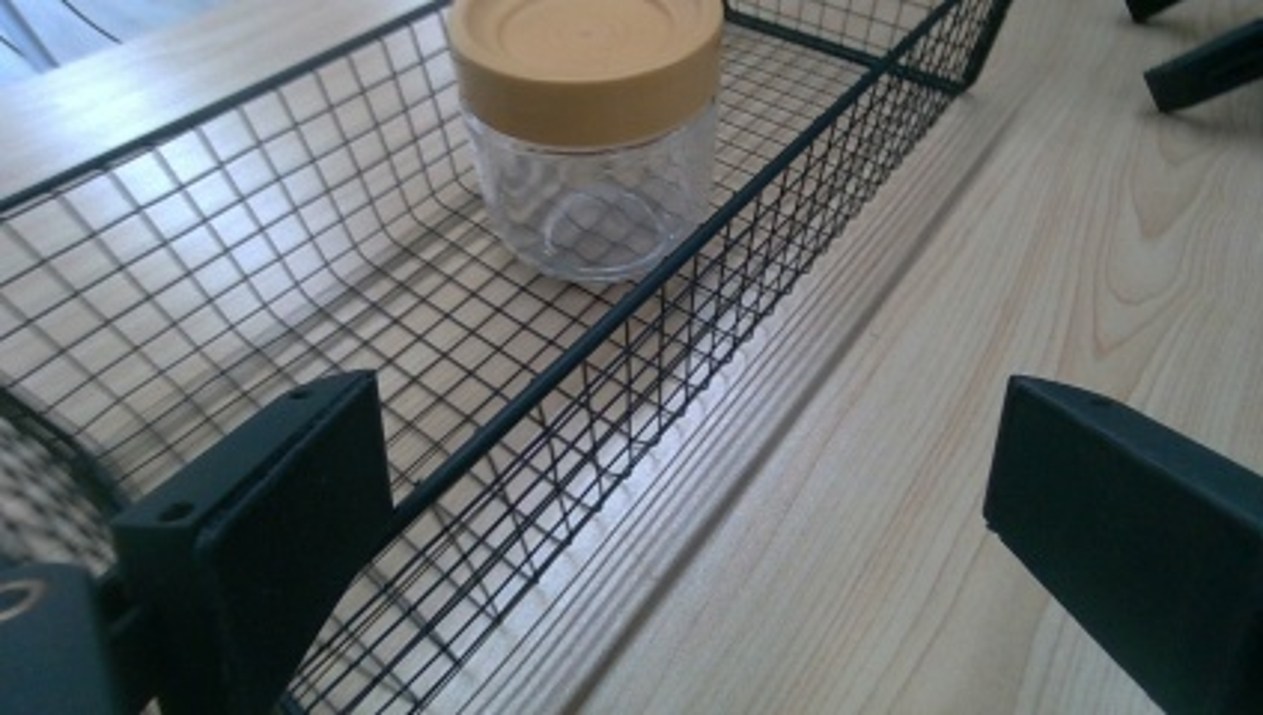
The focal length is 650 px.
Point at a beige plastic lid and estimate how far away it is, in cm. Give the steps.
Position in the image: (585, 72)
Opposite edges: (457, 72), (716, 72)
Span in the image = 716 − 457 = 259 px
Real span ≈ 7.0 cm
Distance = focal length × real span ÷ span in the image = 650 × 7.0 ÷ 259 = 17.6 cm
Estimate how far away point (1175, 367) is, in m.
0.212
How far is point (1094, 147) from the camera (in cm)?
28.8
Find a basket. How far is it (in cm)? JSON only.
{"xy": [266, 254], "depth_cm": 25.6}
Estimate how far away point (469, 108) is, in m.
0.183
